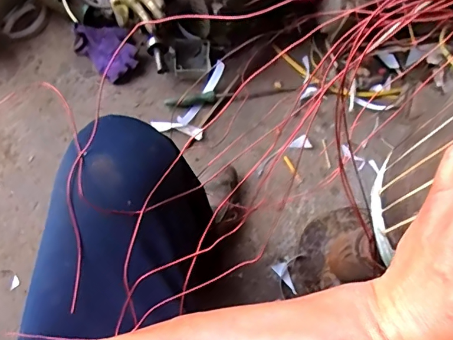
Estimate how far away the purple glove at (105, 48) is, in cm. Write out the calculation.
Edge pixels: (75, 50), (137, 50)
Actual span ≈ 12.4 cm
Span in pixels = 137 - 75 = 62 px
Focal length ≈ 430 px
Distance from the camera = focal length · actual span / span in pixels = 430 · 12.4 / 62 = 86.0 cm
